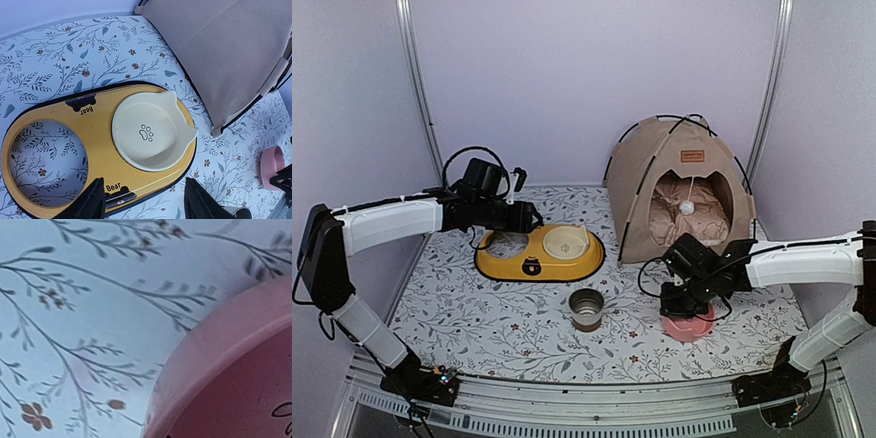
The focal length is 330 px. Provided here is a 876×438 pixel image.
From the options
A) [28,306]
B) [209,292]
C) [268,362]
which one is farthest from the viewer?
[28,306]

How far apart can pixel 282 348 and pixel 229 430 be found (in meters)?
0.036

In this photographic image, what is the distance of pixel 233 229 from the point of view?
11.9cm

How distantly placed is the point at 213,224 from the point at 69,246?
6.2 cm

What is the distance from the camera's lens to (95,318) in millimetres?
141

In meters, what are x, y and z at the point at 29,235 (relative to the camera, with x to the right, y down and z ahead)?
(-0.053, -0.041, 0.138)

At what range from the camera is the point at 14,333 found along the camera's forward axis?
154mm

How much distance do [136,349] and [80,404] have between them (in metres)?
0.042

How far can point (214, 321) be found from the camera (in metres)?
0.116

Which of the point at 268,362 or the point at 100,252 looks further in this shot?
the point at 100,252

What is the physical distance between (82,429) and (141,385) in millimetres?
42

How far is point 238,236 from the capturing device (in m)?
0.119

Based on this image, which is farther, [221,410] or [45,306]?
[45,306]

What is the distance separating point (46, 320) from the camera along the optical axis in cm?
14.7

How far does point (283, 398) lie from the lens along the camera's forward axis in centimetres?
11.2

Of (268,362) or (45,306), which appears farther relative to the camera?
(45,306)

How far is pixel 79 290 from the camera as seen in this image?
0.140 m

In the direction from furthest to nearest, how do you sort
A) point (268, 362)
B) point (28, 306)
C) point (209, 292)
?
1. point (28, 306)
2. point (209, 292)
3. point (268, 362)

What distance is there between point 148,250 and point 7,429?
12.9cm

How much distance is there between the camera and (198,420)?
0.368ft

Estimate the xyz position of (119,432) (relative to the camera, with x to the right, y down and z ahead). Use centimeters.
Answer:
(-1.2, 5.1, 15.4)

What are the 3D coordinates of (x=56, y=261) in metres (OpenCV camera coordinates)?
(-0.040, -0.029, 0.139)
